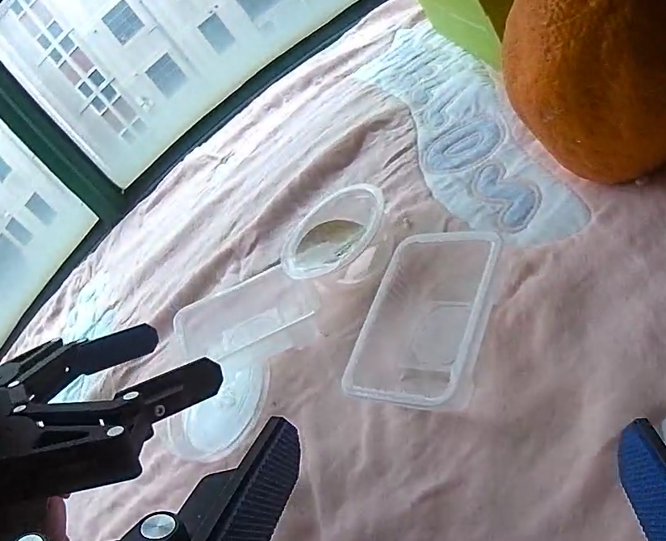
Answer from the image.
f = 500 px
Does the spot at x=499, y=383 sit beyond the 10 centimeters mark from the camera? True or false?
True.
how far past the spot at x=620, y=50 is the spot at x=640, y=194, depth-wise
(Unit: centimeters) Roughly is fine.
5 centimeters.
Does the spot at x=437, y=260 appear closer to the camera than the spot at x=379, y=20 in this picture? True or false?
True.
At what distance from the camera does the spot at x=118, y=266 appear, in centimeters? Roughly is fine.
61 centimeters.
